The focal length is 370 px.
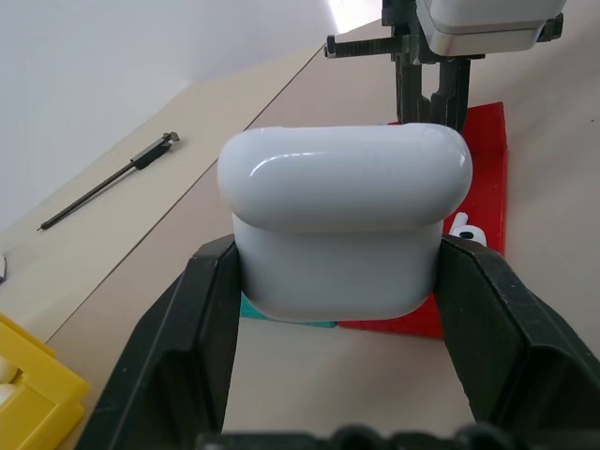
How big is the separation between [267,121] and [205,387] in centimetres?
42.7

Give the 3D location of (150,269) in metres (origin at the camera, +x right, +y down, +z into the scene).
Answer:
(-0.120, 0.034, 0.298)

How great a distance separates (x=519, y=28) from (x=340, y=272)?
0.367ft

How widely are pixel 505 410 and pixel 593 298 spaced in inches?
4.08

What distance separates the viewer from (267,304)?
92mm

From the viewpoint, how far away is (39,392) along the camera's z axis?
17.3 cm

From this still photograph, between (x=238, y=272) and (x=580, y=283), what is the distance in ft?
0.457

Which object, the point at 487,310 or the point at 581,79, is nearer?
the point at 487,310

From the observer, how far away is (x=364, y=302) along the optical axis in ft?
0.295

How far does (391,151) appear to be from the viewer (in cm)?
7.3

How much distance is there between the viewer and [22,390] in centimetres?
17.3

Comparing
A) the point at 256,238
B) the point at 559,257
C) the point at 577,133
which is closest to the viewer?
the point at 256,238

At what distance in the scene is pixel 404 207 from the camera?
2.90 inches

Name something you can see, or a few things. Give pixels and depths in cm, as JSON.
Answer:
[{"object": "white case", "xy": [341, 215], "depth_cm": 7.5}]

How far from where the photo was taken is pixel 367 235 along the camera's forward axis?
84 mm

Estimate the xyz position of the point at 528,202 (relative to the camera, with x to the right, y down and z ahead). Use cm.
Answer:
(12.0, -1.3, 19.1)

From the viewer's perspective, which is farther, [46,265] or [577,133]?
[46,265]

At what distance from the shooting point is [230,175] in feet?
0.249
